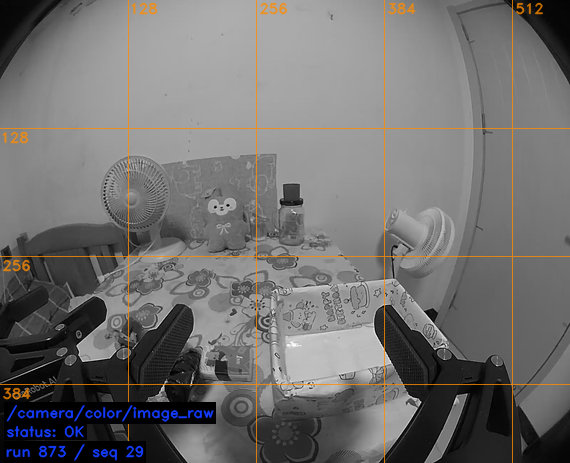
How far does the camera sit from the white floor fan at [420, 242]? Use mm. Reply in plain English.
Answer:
The white floor fan at [420, 242] is at a depth of 704 millimetres.
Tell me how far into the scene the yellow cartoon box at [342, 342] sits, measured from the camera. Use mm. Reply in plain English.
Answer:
The distance from the camera to the yellow cartoon box at [342, 342] is 310 millimetres.
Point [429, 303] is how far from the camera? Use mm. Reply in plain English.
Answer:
Point [429, 303] is at a depth of 1155 millimetres.
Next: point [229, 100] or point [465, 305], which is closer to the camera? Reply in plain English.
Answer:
Looking at point [229, 100] and point [465, 305], what sits nearer the lens is point [229, 100].
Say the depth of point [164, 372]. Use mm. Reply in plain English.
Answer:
Looking through the camera, point [164, 372] is about 69 millimetres away.
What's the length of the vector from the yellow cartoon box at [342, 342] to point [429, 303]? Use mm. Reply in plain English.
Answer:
Measured point to point, the yellow cartoon box at [342, 342] and point [429, 303] are 1224 millimetres apart.
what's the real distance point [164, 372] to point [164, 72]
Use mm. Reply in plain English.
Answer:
The distance separating point [164, 372] and point [164, 72] is roughly 886 millimetres.
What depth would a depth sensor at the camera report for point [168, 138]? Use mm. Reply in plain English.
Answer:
The estimated depth of point [168, 138] from the camera is 625 millimetres.
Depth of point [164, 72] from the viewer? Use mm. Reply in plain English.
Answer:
Point [164, 72] is at a depth of 517 millimetres.
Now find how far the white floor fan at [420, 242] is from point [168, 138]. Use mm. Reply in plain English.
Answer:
Going straight from point [168, 138] to the white floor fan at [420, 242] covers 987 millimetres.
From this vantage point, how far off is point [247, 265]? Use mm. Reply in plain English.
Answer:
Point [247, 265] appears at a camera distance of 575 millimetres.
